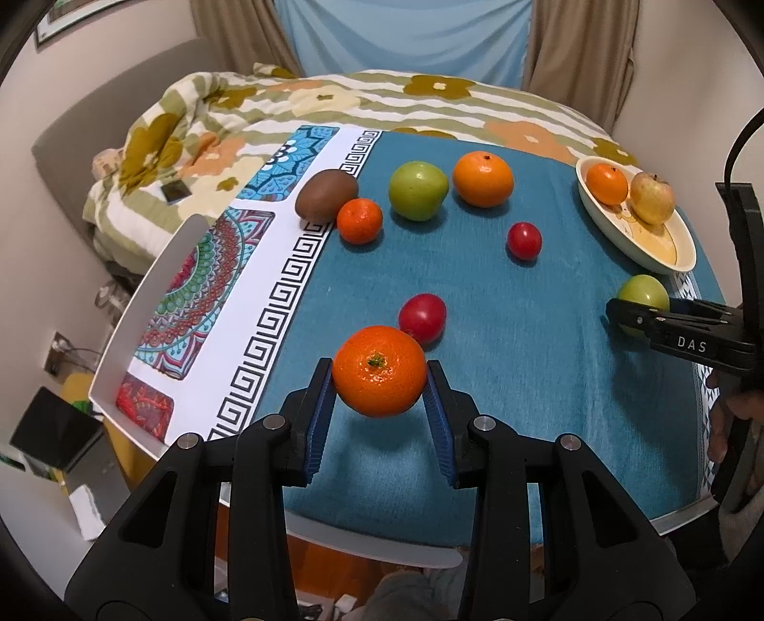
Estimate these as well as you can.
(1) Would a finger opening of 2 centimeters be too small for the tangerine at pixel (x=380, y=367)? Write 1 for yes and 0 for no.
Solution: 1
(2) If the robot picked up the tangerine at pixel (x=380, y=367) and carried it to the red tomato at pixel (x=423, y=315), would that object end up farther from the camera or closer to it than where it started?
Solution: Farther
